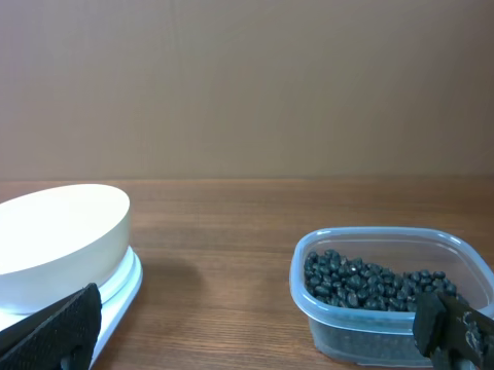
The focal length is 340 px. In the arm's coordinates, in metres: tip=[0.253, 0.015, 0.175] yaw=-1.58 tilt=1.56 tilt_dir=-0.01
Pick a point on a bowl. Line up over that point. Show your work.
Bowl: pixel (41, 246)
Going straight down, the gripper lands: below the image
Offset right in the image ≈ -0.255 m
Offset up in the image ≈ 0.232 m
Image right, in the arm's axes = (cos(yaw), sin(yaw)) = (cos(-1.58), sin(-1.58)) = (-0.009, -1.000)
Image up, in the arm's axes = (-sin(yaw), cos(yaw)) = (1.000, -0.009)
Move = offset right · image right + offset up · image up = -0.255 · (-0.009, -1.000) + 0.232 · (1.000, -0.009) = (0.234, 0.253) m
New position = tip + move = (0.253, 0.015) + (0.234, 0.253) = (0.487, 0.268) m
Distance to move = √(0.234² + 0.253²) = 0.345 m
Lined up to begin with (within 0.02 m)? 0.345 ≥ 0.02, so no
